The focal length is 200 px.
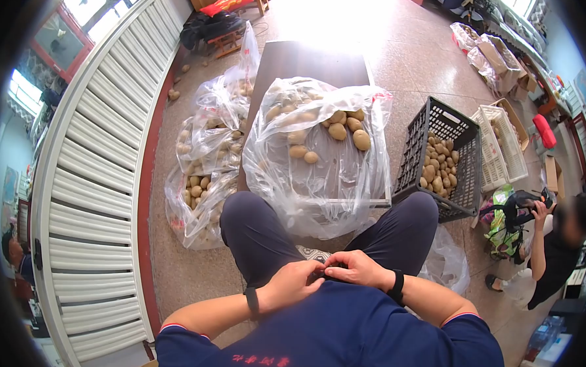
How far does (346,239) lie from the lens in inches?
33.46

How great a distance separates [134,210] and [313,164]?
2.855 feet

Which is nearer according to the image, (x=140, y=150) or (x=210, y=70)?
(x=140, y=150)

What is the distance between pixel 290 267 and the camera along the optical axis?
36.7cm

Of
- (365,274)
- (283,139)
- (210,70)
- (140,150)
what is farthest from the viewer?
(210,70)

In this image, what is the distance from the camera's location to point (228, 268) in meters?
0.87

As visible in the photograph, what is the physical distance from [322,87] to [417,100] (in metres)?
0.74

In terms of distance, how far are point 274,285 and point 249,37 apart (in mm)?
963

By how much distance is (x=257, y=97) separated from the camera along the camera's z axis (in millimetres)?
776

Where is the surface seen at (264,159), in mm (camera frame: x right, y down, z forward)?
(-95, -79, 663)

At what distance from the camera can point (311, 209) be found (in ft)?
2.12

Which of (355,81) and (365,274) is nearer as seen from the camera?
(365,274)

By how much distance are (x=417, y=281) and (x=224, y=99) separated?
3.442ft

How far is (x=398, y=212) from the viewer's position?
460 mm

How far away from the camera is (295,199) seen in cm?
63.9

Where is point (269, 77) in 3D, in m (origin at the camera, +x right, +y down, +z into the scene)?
(-0.104, -0.463, 0.799)

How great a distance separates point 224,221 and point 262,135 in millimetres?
283

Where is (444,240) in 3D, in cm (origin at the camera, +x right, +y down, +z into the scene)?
(71.8, 26.7, 73.5)

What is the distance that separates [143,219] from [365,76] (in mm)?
1306

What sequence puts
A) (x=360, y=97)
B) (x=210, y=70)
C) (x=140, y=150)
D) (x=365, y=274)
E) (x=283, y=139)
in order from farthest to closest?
(x=210, y=70)
(x=140, y=150)
(x=283, y=139)
(x=360, y=97)
(x=365, y=274)

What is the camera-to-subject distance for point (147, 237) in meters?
0.87

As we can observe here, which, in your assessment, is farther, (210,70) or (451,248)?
(210,70)

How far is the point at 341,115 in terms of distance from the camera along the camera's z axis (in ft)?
2.16
